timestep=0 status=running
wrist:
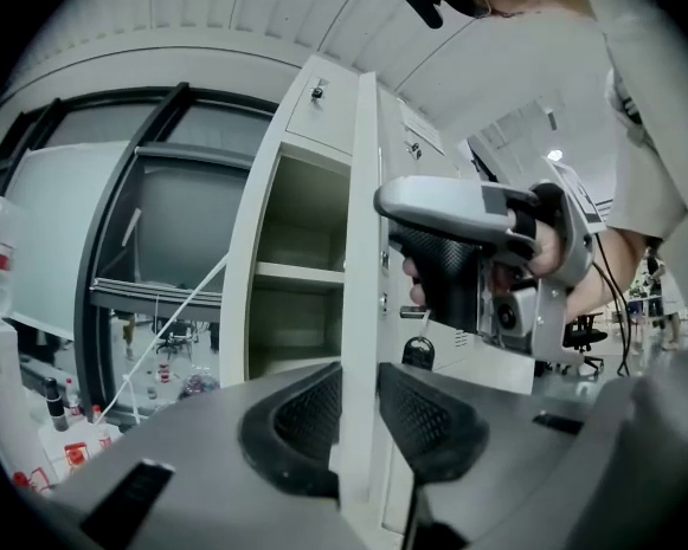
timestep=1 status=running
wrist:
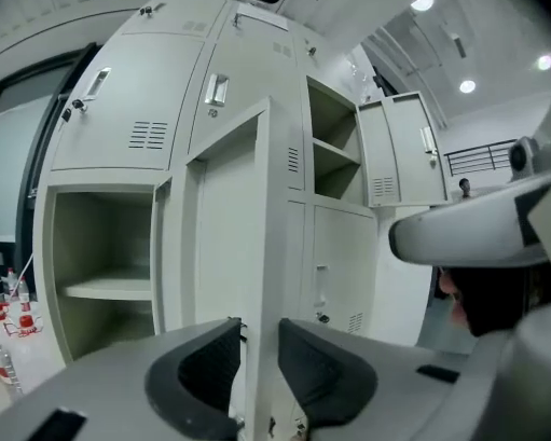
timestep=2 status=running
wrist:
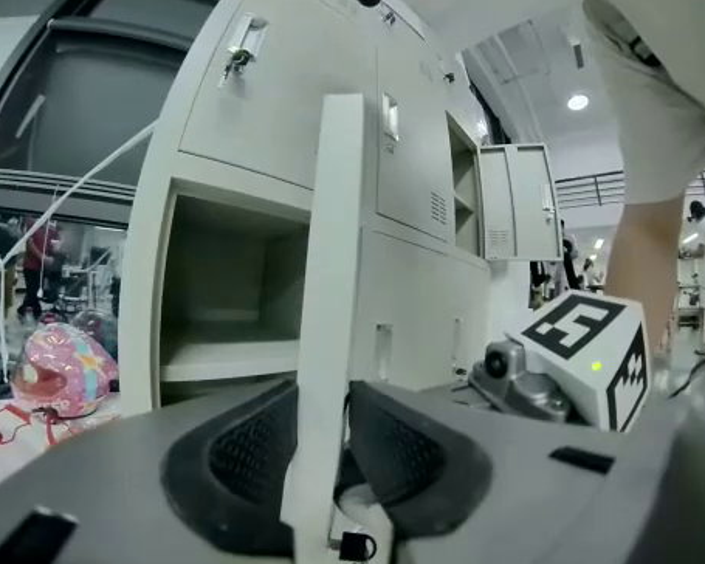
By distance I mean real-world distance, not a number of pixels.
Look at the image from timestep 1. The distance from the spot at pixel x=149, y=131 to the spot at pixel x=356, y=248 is 59 centimeters.
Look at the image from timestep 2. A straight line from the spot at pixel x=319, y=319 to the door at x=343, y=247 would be 4 centimeters long.
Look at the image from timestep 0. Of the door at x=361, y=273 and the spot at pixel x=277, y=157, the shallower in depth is the door at x=361, y=273.
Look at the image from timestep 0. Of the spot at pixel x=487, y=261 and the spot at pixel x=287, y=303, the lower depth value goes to the spot at pixel x=487, y=261.
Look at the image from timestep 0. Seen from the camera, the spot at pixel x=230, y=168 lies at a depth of 90 centimeters.
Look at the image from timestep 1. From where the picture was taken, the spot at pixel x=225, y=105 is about 32 centimeters away.
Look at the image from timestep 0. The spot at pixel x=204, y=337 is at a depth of 80 centimeters.
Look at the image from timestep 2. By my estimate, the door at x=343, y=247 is 11 centimeters from the camera.
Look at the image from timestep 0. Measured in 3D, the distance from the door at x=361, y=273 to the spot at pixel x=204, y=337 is 107 centimeters.
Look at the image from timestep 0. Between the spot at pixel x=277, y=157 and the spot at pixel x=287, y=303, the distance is 44 centimeters.
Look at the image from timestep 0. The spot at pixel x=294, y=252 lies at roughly 64 centimeters from the camera.
